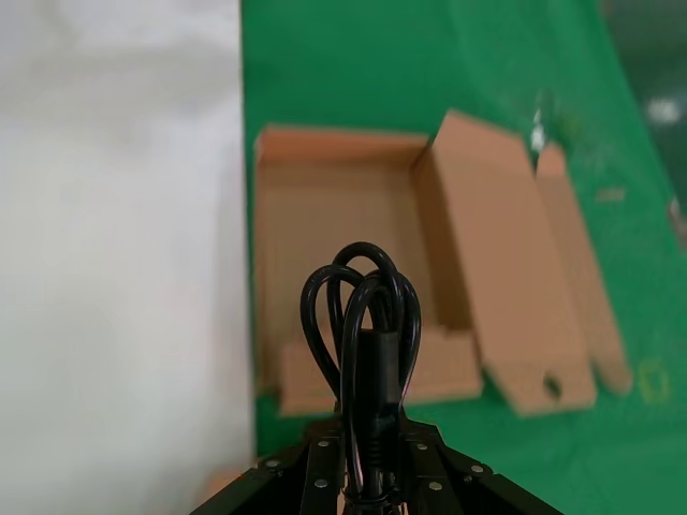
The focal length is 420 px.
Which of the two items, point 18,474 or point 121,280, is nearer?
point 18,474

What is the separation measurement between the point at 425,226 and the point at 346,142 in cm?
12.4

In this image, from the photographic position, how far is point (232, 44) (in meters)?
0.49

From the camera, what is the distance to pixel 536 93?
1.951 ft

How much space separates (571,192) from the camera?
1.777 feet

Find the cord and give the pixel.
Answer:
(363, 343)

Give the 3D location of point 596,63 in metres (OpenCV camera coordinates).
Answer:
(0.396, -0.311, 0.658)

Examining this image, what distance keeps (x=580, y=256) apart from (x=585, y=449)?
0.715ft

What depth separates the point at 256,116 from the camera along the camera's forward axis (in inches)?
18.19

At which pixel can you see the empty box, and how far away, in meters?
[333,236], 0.434 meters

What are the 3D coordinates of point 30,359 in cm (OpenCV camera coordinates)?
(-24.0, 7.6, 31.7)

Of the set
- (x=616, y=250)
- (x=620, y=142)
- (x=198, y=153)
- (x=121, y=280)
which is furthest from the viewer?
(x=620, y=142)

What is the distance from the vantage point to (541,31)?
65.1 cm

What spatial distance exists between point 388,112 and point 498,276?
0.788ft

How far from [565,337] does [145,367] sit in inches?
16.28

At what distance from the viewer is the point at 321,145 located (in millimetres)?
434

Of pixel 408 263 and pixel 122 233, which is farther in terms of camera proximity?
pixel 408 263

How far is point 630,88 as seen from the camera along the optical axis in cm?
65.9

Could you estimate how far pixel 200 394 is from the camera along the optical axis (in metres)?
0.34
